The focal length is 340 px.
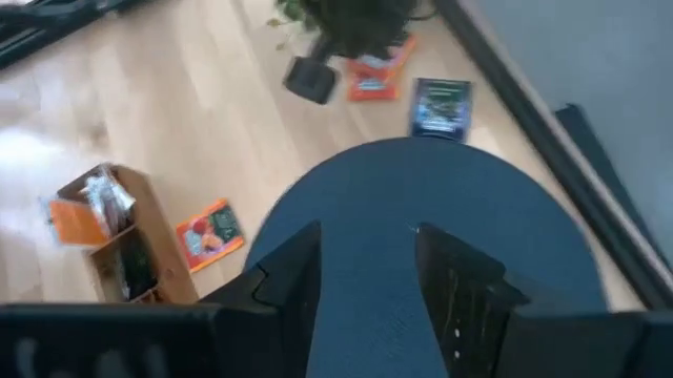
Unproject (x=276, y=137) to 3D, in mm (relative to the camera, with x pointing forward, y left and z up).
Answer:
(430, 72, 64)

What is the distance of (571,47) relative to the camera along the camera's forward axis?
936 millimetres

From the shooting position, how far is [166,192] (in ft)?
1.445

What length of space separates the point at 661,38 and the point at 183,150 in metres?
1.239

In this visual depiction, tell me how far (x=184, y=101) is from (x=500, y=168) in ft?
1.353

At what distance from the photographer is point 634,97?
88.6 cm

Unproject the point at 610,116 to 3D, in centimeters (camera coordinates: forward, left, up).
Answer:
(87.1, -71.9, 18.6)

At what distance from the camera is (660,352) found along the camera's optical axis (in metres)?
0.034

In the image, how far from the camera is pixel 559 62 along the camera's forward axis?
0.907 m

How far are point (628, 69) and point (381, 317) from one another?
1036mm

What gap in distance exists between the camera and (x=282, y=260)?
7.7 centimetres

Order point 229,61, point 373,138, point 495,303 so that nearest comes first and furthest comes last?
point 495,303
point 373,138
point 229,61

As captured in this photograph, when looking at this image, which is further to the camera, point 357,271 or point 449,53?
point 449,53

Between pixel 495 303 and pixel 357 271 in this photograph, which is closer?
pixel 495 303

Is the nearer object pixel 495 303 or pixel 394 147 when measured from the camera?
pixel 495 303

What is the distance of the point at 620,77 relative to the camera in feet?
2.967

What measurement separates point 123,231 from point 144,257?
0.042 meters

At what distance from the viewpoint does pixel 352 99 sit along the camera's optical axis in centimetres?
42.1

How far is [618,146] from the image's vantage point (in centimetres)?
84.4

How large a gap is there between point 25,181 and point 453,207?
58.9 cm

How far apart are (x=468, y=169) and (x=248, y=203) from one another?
0.848 ft

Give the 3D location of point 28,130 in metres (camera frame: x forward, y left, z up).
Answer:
(0.510, 0.460, 0.087)

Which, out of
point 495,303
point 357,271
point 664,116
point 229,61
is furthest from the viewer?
point 664,116
